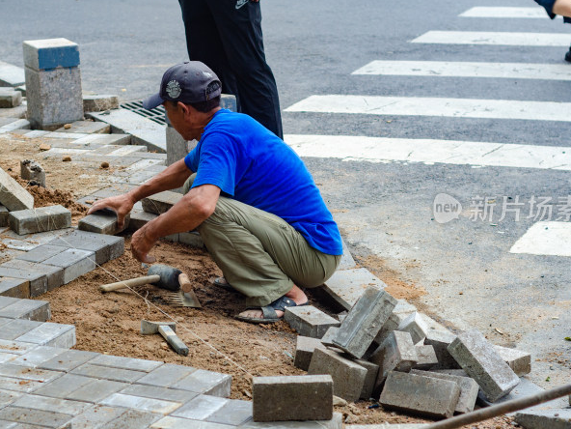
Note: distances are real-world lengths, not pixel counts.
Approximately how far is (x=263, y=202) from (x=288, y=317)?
2.29ft

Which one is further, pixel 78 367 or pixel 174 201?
pixel 174 201

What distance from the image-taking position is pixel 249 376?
296 inches

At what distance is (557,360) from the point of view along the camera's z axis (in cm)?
835

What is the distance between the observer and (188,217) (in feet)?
28.2

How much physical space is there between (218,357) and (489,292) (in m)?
2.38

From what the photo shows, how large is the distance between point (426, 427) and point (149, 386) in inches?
82.4

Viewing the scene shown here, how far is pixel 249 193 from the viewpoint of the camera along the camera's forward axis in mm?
9248

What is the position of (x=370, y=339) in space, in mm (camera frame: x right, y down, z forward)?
(362, 529, 7730)

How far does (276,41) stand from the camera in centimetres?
2124

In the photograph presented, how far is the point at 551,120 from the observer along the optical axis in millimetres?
15411

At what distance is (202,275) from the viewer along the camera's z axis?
32.6ft

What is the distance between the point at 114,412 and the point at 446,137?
8.64 metres

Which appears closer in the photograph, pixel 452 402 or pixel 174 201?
pixel 452 402

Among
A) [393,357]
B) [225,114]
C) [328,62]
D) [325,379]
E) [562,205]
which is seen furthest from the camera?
[328,62]

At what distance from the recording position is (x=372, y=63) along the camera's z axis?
19337 mm

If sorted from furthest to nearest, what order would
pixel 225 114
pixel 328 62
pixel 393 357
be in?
pixel 328 62 > pixel 225 114 > pixel 393 357

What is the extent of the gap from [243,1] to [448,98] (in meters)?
5.89

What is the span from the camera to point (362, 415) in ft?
23.4

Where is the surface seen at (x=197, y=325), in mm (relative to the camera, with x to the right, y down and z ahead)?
(-417, 522, 8614)

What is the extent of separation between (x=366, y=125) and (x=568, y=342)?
23.2 feet

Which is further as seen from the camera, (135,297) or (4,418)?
(135,297)

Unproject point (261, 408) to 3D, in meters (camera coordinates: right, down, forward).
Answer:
(-0.08, 0.67, 6.27)
